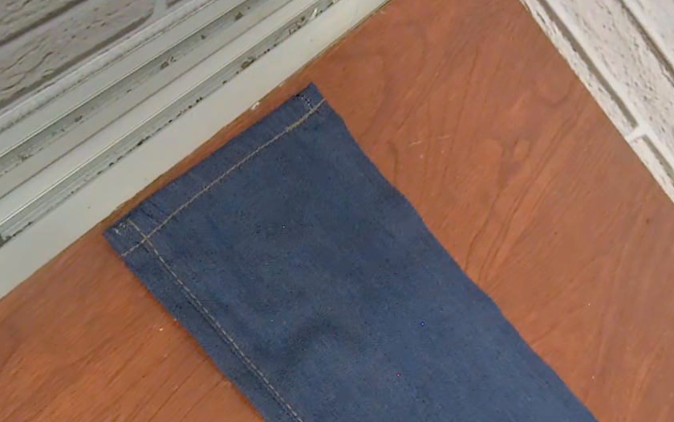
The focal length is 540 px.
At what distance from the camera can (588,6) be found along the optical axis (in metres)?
0.48

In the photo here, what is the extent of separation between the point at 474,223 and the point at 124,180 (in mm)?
231

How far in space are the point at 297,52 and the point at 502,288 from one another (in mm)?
212

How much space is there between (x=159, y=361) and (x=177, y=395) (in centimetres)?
1.9

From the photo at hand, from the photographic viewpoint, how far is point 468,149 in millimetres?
416

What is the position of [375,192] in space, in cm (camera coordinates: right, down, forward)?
(2.7, -0.9, 36.5)

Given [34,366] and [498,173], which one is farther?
[498,173]

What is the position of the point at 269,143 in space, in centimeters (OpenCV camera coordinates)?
(-4.1, -3.6, 34.8)

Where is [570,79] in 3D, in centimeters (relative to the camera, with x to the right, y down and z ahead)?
(21.3, -10.8, 49.9)

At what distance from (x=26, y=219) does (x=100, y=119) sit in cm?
7.6

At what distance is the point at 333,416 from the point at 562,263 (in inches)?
8.94

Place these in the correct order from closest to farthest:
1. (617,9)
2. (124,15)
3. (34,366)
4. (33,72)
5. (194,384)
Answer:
1. (34,366)
2. (194,384)
3. (33,72)
4. (124,15)
5. (617,9)

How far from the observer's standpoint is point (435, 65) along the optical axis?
0.43m

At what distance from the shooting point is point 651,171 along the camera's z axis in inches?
19.80

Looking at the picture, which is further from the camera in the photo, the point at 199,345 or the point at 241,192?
the point at 241,192

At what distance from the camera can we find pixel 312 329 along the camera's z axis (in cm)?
31.1

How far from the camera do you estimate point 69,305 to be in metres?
0.27

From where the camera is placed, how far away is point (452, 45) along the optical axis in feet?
1.48

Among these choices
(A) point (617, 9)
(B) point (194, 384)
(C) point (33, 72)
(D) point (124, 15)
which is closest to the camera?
(B) point (194, 384)

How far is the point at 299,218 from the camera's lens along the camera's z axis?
33.6cm

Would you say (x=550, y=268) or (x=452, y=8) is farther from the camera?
(x=452, y=8)

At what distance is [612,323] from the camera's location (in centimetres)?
41.0

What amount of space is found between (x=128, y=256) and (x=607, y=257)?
0.36m
